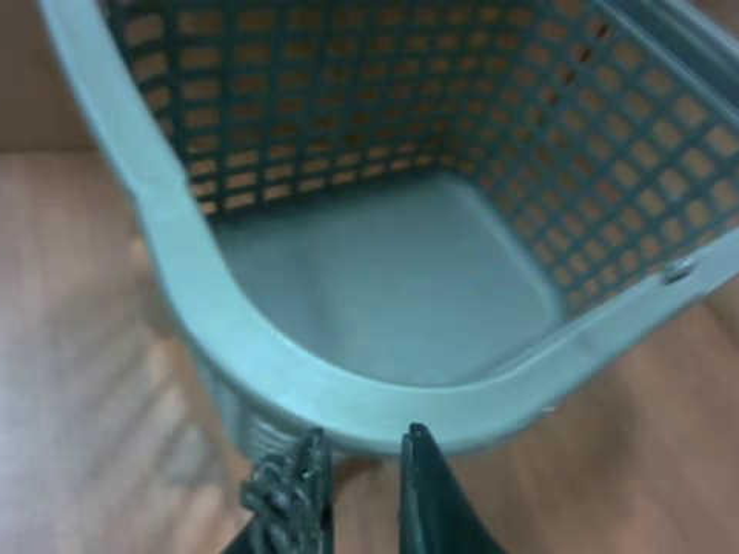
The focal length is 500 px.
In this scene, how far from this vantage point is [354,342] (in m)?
0.422

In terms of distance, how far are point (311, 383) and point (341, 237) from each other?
1.180ft

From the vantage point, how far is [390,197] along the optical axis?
0.522 metres

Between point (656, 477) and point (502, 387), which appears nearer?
point (502, 387)

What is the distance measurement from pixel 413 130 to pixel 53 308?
35.5 centimetres

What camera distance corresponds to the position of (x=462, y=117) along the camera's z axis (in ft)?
1.661

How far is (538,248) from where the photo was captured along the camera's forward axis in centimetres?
51.4

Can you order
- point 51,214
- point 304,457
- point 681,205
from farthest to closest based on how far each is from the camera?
1. point 51,214
2. point 681,205
3. point 304,457

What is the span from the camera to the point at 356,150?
0.474 m

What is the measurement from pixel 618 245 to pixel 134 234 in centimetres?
43.2

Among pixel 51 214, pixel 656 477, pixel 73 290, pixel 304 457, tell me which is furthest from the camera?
pixel 656 477

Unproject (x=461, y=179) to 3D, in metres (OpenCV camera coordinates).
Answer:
(0.102, -0.109, 0.557)

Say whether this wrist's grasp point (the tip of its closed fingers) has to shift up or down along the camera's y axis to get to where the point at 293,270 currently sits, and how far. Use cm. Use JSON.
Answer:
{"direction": "up", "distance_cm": 4.0}

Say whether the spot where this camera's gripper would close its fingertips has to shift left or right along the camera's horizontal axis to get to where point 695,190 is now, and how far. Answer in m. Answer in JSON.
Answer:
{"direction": "right", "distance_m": 0.247}

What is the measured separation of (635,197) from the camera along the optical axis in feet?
1.351

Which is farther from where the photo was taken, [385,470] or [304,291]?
[304,291]

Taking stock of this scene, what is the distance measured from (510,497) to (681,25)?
1.271ft

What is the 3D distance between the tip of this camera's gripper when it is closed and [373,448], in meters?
0.025

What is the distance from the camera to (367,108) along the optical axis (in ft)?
1.440

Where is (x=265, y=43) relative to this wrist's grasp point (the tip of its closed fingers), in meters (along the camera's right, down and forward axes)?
(-0.070, -0.193, 0.245)

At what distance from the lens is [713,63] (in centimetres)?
34.9

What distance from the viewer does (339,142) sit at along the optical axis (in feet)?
1.492

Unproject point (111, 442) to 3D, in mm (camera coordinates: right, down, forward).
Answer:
(-184, 118, 355)

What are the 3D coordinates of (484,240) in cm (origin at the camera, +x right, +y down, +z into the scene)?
(12.1, -3.8, 52.9)

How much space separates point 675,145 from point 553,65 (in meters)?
0.123

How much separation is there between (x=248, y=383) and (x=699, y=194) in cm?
38.8

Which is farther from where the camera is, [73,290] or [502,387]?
[73,290]
